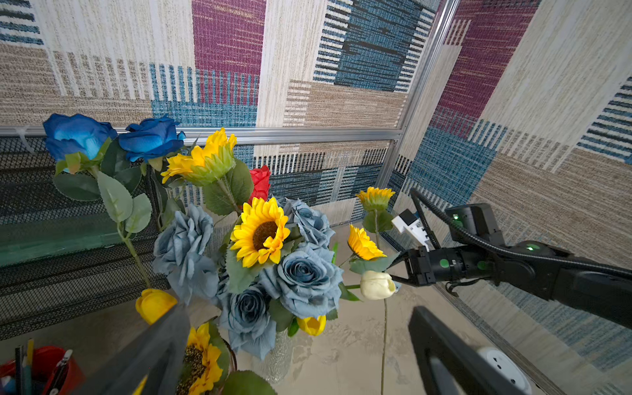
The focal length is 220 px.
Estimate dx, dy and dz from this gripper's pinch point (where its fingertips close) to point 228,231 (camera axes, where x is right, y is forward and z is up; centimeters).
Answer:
(-9.7, 18.4, 0.4)

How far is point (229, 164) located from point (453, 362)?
0.245 m

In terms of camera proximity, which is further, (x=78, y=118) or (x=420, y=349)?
(x=78, y=118)

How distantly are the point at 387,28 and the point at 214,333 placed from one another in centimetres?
73.3

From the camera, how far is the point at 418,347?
0.091m

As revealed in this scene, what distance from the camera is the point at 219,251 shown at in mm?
261

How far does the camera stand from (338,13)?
505mm

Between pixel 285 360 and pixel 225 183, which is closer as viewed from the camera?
pixel 225 183

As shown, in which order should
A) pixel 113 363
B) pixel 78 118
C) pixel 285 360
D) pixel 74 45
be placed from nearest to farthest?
1. pixel 113 363
2. pixel 78 118
3. pixel 74 45
4. pixel 285 360

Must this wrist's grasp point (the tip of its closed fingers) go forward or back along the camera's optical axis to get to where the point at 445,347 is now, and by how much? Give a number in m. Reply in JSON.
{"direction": "back", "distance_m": 0.022}

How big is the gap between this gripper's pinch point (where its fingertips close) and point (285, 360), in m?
0.424

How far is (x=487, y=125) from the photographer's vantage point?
61.1 cm

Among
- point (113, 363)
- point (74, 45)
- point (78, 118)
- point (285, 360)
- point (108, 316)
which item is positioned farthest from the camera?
point (108, 316)

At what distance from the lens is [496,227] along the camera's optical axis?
38.4 cm

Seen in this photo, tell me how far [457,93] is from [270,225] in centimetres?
71.8

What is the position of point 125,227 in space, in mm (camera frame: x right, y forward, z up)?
(-206, 252, -38)

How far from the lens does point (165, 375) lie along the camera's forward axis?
81mm

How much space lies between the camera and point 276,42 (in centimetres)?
47.4

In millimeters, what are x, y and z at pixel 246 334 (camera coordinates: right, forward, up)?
(-66, 245, -149)

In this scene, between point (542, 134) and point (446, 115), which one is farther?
point (446, 115)

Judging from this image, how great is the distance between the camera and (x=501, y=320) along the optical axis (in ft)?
2.128

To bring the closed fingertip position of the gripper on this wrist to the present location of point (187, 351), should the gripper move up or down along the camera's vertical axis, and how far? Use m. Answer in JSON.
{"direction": "down", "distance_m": 0.117}

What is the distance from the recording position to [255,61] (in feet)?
1.550

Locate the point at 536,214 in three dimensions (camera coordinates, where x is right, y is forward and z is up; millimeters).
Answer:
(578, 553, -54)

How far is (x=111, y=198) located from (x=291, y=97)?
1.408 feet

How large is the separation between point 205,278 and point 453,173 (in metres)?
0.759

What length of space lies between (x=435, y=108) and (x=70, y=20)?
0.868 metres
